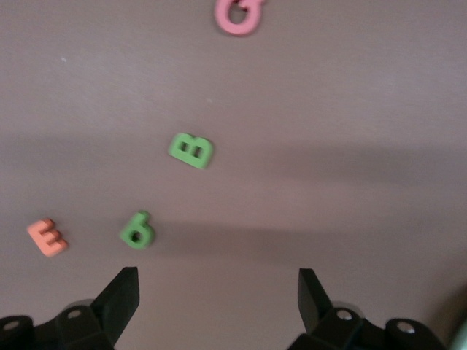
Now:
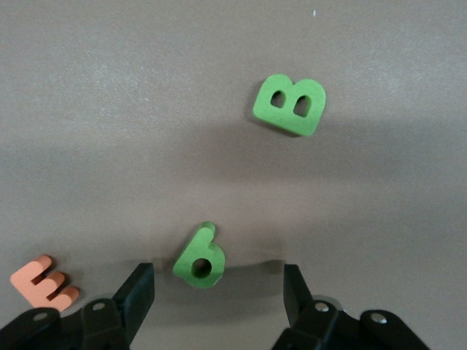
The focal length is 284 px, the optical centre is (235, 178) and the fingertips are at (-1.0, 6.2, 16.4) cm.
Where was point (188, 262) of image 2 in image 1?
[128, 232]
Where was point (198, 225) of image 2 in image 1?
[137, 212]
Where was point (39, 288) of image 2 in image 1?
[43, 236]
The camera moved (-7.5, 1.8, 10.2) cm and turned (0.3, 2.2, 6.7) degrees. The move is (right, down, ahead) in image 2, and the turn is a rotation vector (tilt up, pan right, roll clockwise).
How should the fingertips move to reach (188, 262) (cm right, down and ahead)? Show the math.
Same point in image 1: (128, 232)
Lens distortion: small
With the camera's turn undone = (128, 232) rotated by (-0.3, -2.2, -6.7) degrees = (123, 247)
Shift in x = 123 − 188 = -65 px
Pixels from centre = 123 − 235 = -112 px
Depth = (focal length × move right − pixels from centre × move ahead) / shift = (284 × (-7.5) − (-112) × 10.2) / (-65) = (-2130 − (-1142.4)) / (-65) = -987.6 / (-65) = 15.2 cm
Right of the camera = (x − centre x) × depth / focal length = (188 − 235) × 15.2 / 284 = -2.5 cm
Down from the camera = (y − centre y) × depth / focal length = (262 − 178) × 15.2 / 284 = 4.5 cm
From the fingertips = (right, down, depth) − fingertips = (-2.5, 4.5, 15.2) − (-1.0, 6.2, 16.4) = (-1.5, -1.7, -1.2) cm
Between the fingers? no
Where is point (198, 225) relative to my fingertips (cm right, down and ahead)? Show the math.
Same point in image 1: (137, 212)
Lens distortion: small
With the camera's turn undone = (137, 212) rotated by (-0.3, -2.2, -6.7) degrees = (129, 226)
Shift in x = 129 − 198 = -69 px
Pixels from centre = 129 − 235 = -106 px
Depth = (focal length × move right − pixels from centre × move ahead) / shift = (284 × (-7.5) − (-106) × 10.2) / (-69) = (-2130 − (-1081.2)) / (-69) = -1048.8 / (-69) = 15.2 cm
Right of the camera = (x − centre x) × depth / focal length = (198 − 235) × 15.2 / 284 = -2.0 cm
Down from the camera = (y − centre y) × depth / focal length = (225 − 178) × 15.2 / 284 = 2.5 cm
From the fingertips = (right, down, depth) − fingertips = (-2.0, 2.5, 15.2) − (-1.0, 6.2, 16.4) = (-1.0, -3.7, -1.2) cm
Between the fingers? no
